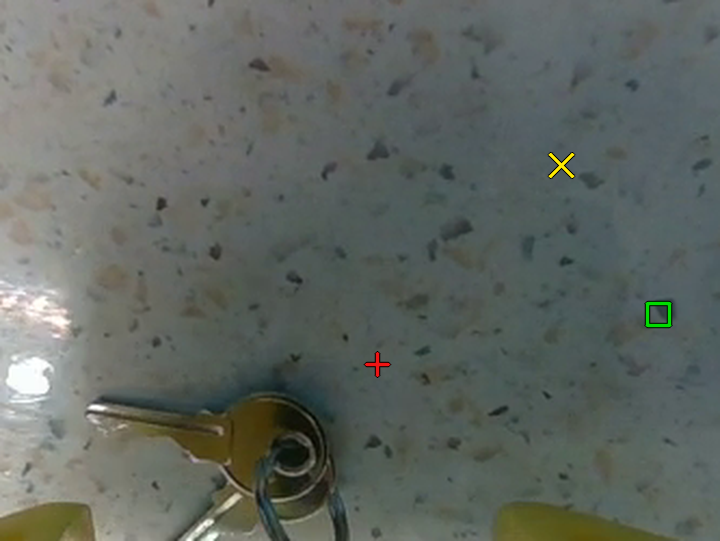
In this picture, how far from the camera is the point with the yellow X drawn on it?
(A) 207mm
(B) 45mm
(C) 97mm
C

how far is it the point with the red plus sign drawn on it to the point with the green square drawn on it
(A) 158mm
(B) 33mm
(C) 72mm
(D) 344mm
B

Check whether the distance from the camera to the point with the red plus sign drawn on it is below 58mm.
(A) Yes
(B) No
B

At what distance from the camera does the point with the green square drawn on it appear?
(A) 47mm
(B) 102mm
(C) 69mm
B

